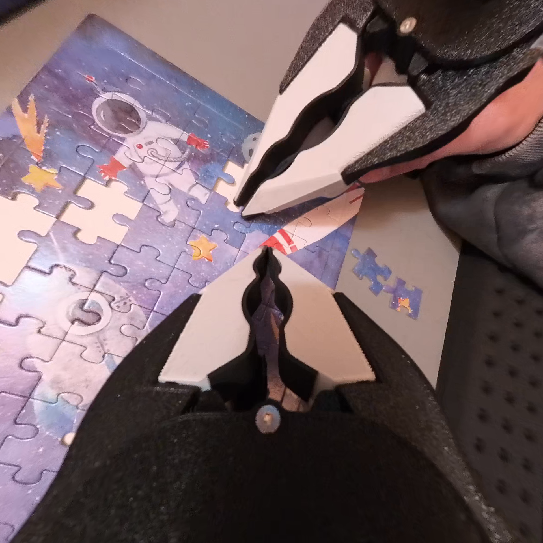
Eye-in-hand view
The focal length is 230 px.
Which is further off, the point at x=34, y=307 or the point at x=216, y=5? point at x=216, y=5
From this vantage point, how far off is the point at x=351, y=167, in millimetres? Digits only. 107
Which is closer to where the photo was taken from, the point at x=176, y=194 or the point at x=379, y=186? point at x=176, y=194
Compute the depth of the point at x=475, y=172 in camera coordinates. (in millimetres) Digits only. 175
Camera distance of the point at x=319, y=234, in millimetres? Digits only. 174
Measure the point at x=216, y=5 to the point at x=319, y=234, straight line. (in millimetres) Digits only. 186
